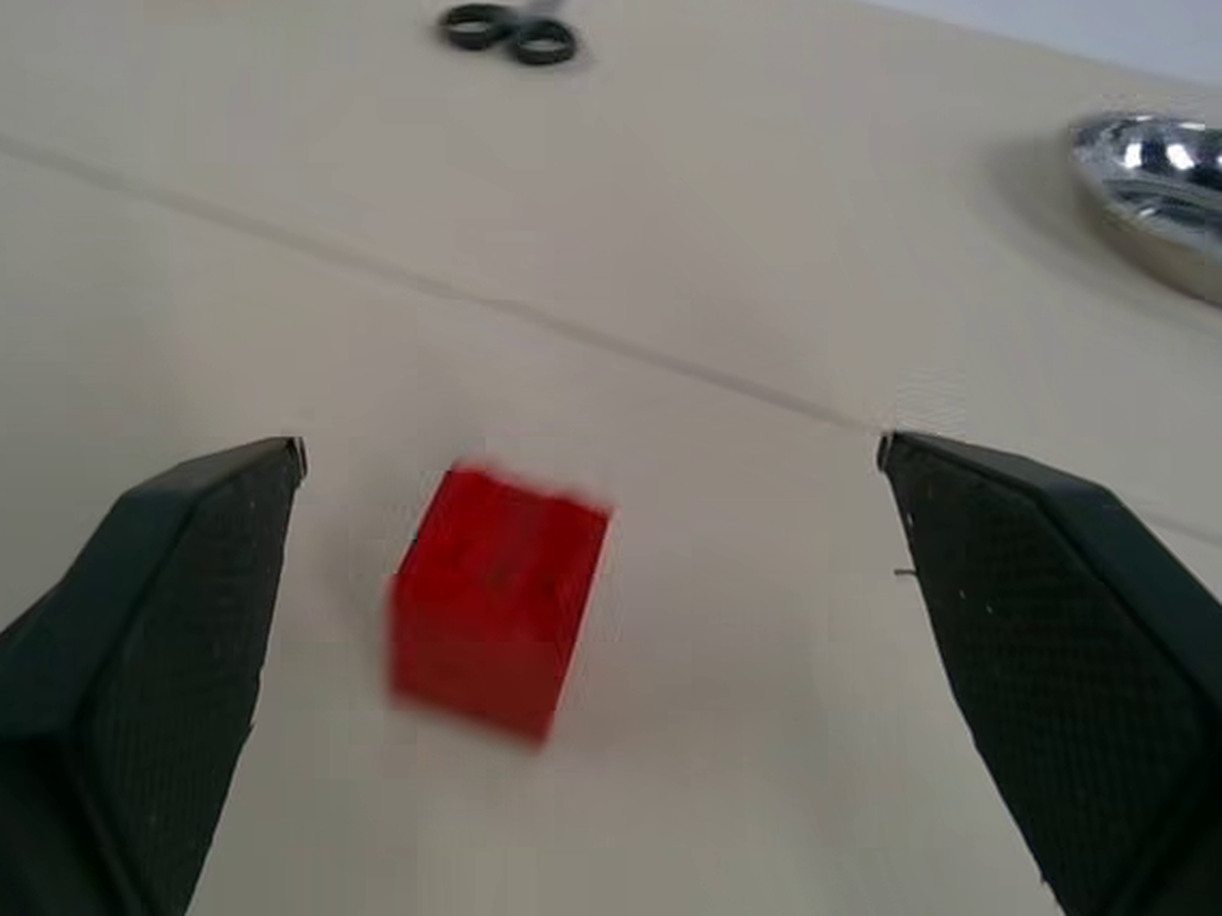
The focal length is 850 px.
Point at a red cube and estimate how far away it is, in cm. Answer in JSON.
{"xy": [495, 598], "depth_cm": 14.1}
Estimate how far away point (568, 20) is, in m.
0.464
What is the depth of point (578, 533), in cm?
15.1
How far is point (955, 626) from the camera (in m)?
0.085
